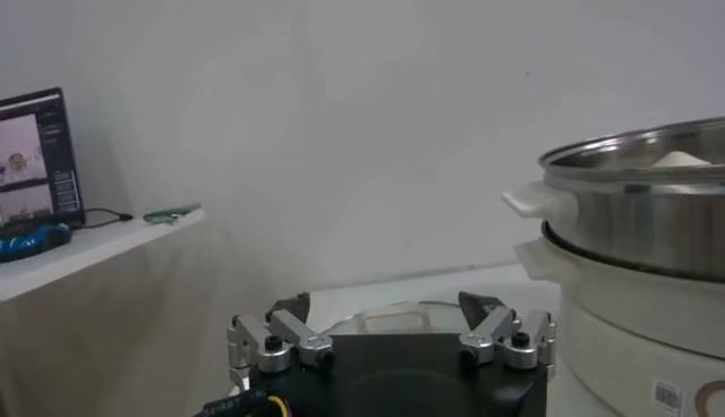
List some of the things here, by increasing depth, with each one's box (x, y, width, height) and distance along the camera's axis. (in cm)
- stainless steel steamer basket: [503, 118, 222, 163], 24.3 cm
- white electric steamer pot: [503, 118, 222, 299], 25.9 cm
- white food item: [652, 151, 59, 17], 37.1 cm
- clear glass lid: [324, 301, 145, 33], 44.3 cm
- laptop: [0, 88, 85, 142], 68.5 cm

